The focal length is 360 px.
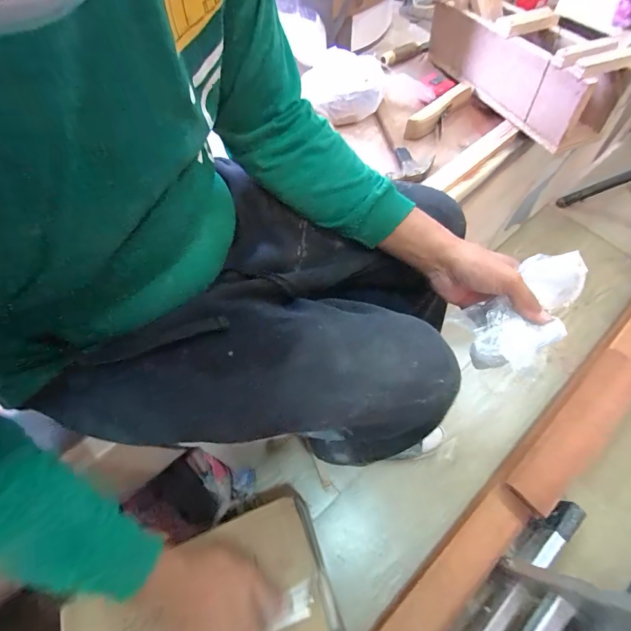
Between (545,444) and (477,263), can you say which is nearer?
(477,263)

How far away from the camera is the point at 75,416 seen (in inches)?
13.20

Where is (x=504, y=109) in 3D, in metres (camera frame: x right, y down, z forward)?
(0.372, -0.407, 0.706)

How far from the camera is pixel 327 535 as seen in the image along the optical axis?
0.73 meters

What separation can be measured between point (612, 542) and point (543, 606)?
33.6 centimetres

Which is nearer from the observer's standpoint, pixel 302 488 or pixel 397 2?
pixel 302 488

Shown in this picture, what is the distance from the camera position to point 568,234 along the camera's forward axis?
3.693ft

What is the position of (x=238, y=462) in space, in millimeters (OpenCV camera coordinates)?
(-153, 290, 709)

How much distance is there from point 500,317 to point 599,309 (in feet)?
2.44

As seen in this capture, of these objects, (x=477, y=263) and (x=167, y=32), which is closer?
(x=167, y=32)

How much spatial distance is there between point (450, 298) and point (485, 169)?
0.38 meters

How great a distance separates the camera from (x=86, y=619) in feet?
1.52

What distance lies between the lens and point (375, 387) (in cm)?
33.4

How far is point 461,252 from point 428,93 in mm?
550

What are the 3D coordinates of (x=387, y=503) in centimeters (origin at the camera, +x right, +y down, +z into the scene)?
(14.9, 39.1, 74.9)

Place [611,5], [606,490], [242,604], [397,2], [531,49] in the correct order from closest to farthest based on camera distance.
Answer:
[242,604], [531,49], [606,490], [397,2], [611,5]

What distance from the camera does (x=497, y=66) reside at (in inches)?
27.04

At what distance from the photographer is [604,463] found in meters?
0.80

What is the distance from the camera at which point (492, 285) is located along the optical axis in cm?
41.0

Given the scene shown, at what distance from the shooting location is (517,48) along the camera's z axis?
0.64 m

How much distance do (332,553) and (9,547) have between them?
585mm

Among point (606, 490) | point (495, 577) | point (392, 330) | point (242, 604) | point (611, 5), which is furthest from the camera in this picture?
point (611, 5)

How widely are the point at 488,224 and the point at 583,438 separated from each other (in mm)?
517
